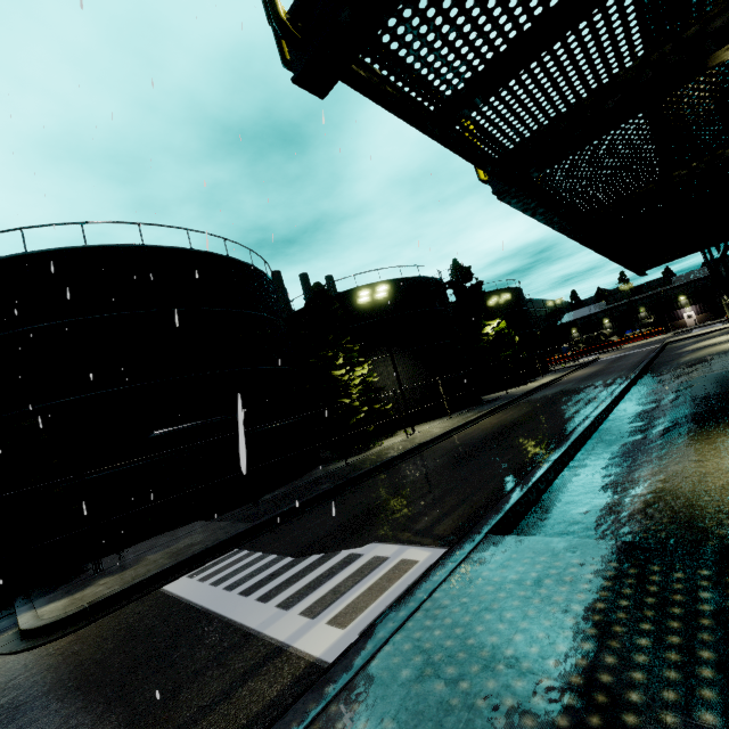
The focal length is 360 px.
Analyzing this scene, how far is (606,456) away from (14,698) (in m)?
12.9

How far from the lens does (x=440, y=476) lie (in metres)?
11.7

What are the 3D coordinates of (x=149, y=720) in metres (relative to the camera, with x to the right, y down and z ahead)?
(-2.55, 4.22, 4.32)

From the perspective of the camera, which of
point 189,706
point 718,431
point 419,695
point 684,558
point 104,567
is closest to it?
point 419,695

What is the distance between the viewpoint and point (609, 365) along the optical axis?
35.1 m

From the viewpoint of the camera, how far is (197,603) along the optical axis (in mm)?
7285

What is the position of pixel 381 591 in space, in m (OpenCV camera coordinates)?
(0.26, 3.57, 5.73)

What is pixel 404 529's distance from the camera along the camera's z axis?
806 centimetres

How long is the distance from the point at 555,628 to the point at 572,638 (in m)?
0.20

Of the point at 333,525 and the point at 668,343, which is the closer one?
the point at 333,525

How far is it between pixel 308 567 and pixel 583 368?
4166 cm

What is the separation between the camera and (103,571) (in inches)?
426

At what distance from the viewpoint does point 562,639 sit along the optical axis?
3.43 m

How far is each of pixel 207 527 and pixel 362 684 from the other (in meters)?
10.9

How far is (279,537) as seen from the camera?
399 inches

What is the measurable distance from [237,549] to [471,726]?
8.76 meters

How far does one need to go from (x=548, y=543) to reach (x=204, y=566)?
8414mm

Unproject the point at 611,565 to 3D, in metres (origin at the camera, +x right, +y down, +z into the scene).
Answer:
(2.92, 2.38, 4.31)

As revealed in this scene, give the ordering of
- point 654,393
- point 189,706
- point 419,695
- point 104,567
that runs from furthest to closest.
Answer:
point 654,393
point 104,567
point 189,706
point 419,695

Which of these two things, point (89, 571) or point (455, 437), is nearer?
point (89, 571)

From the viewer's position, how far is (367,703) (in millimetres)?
3336

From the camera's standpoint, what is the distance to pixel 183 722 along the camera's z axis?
413 cm

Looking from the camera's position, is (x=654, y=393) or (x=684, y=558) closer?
(x=684, y=558)
